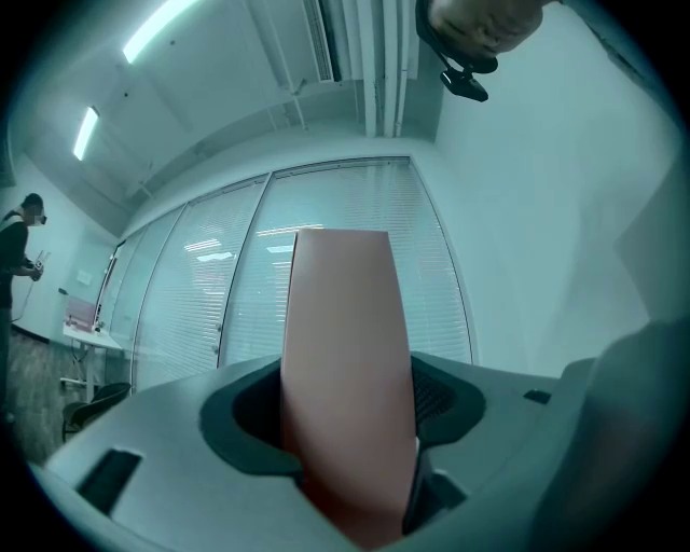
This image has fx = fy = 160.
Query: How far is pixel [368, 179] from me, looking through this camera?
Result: About 0.969 m
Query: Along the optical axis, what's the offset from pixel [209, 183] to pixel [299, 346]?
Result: About -1.183 m
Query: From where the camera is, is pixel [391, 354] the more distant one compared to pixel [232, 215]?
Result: No
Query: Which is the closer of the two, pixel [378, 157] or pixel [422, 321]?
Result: Pixel [422, 321]
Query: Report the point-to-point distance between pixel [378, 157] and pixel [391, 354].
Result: About 1.311 m
